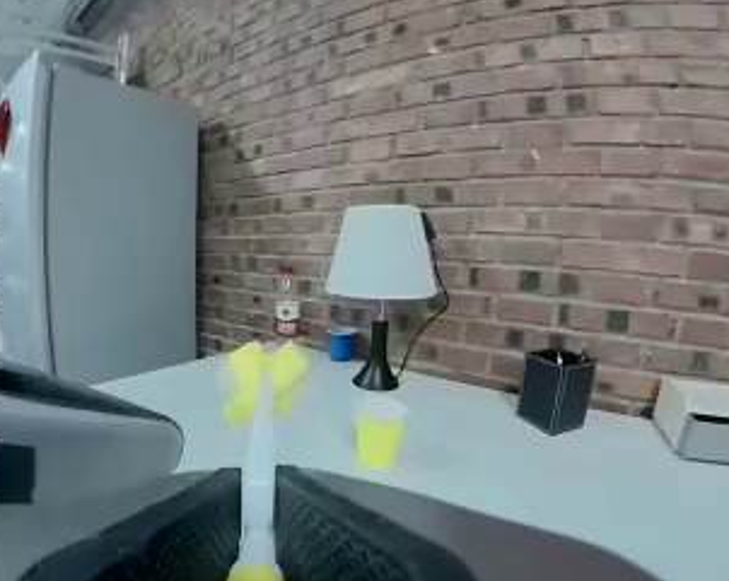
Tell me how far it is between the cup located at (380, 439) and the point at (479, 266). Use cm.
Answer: That's roughly 46.2 cm.
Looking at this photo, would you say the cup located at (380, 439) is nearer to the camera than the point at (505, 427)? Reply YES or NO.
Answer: YES.
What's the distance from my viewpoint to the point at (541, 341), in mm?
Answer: 741 mm from the camera.
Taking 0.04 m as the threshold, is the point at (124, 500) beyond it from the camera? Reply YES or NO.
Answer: YES.
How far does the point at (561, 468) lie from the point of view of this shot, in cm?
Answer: The depth is 47.5 cm.
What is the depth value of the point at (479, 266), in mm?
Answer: About 786 mm.
